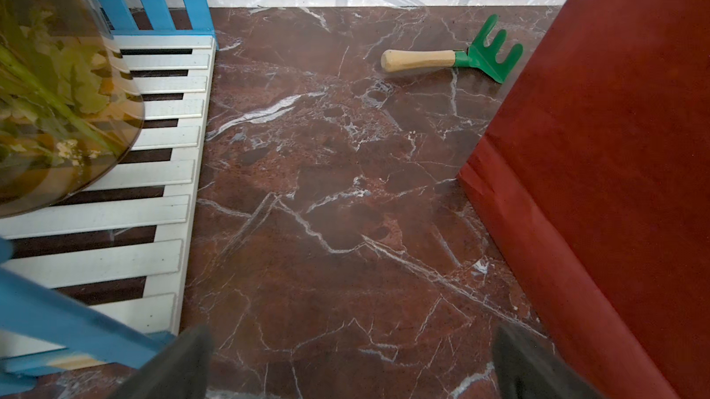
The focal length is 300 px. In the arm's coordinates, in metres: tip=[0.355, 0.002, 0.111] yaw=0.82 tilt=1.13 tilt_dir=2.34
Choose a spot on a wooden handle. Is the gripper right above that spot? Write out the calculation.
Wooden handle: at (395, 61)
Spot straight below the gripper: (334, 377)
Error right in the image ≈ 0.056 m
Error up in the image ≈ 0.266 m
Image right, in the arm's axes = (cos(yaw), sin(yaw)) = (cos(0.82), sin(0.82)) = (0.682, 0.731)
Image up, in the arm's axes = (-sin(yaw), cos(yaw)) = (-0.731, 0.682)
Move = error right * image right + error up * image up = 0.056 * (0.682, 0.731) + 0.266 * (-0.731, 0.682) = (-0.156, 0.222) m
New position = tip + move = (0.355, 0.002) + (-0.156, 0.222) = (0.199, 0.224) m
Length of the move = sqrt((-0.156)^2 + 0.222^2) = 0.271 m
Lined up (within 0.02 m)? 0.271 >= 0.02, so no
